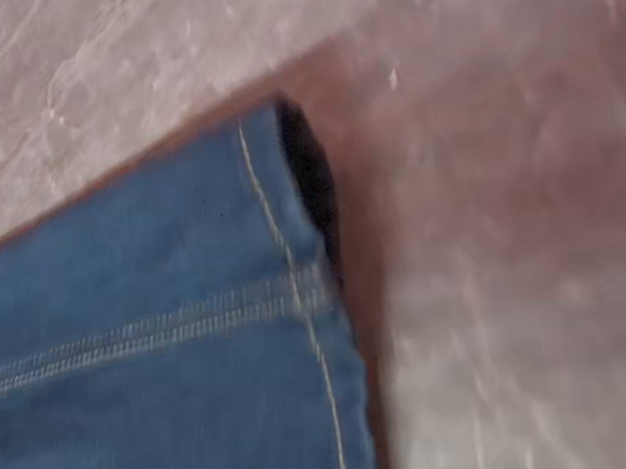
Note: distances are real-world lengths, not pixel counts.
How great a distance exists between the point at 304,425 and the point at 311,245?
0.051m

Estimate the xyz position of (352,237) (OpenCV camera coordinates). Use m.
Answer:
(0.012, 0.002, 0.189)

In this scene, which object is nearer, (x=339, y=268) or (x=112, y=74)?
(x=339, y=268)

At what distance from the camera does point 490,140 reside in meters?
0.176

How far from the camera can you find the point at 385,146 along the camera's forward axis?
190 mm

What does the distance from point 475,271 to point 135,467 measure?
0.430 ft

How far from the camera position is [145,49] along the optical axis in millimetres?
246

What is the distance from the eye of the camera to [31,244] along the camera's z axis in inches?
9.11

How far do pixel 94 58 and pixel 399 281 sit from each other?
0.165 meters

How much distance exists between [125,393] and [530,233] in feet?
0.475

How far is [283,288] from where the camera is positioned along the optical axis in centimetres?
17.5

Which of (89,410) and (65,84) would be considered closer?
(89,410)

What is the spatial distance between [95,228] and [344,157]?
95 mm

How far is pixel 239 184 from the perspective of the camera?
0.174 m

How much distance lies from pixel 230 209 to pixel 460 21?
85 millimetres

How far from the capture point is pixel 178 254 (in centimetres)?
19.5

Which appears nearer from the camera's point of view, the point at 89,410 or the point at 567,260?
the point at 567,260

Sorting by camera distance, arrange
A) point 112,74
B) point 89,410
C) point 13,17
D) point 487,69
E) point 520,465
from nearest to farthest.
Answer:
1. point 520,465
2. point 487,69
3. point 89,410
4. point 112,74
5. point 13,17

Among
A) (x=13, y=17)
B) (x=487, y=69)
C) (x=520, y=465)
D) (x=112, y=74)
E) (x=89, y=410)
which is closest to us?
(x=520, y=465)

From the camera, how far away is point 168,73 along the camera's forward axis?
0.781 ft

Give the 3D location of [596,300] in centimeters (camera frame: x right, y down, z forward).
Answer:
(7.2, 1.7, 15.4)

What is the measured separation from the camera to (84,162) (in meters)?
0.250

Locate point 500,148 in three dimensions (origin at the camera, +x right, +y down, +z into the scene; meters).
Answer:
(0.052, -0.021, 0.174)
